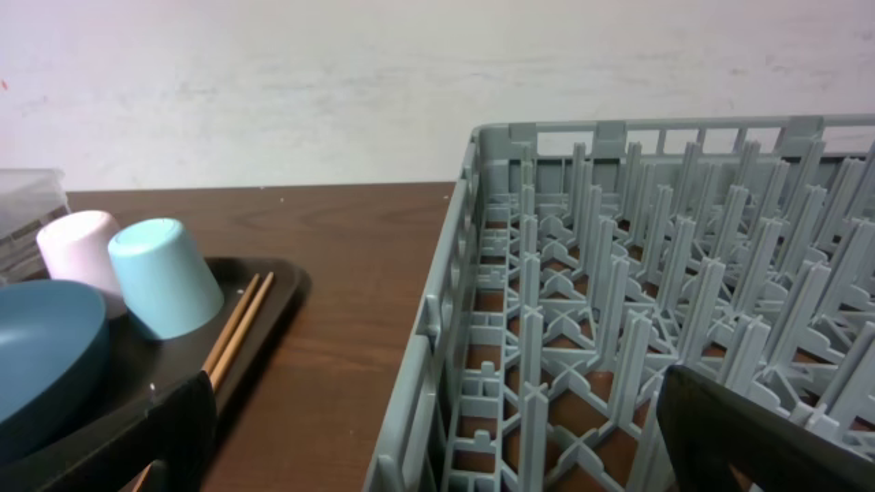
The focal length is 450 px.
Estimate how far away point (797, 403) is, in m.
0.250
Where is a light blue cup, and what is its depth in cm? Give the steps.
Location: (171, 293)
Opposite edges: (132, 224), (192, 330)
Size in the image = √((192 - 132)² + (330 - 224)²) = 122 px
Real size ≈ 9.9 cm
Depth = focal length · real size / size in the image = 450 · 9.9 / 122 = 36.5 cm
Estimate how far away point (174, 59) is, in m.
0.576
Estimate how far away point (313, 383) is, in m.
0.322
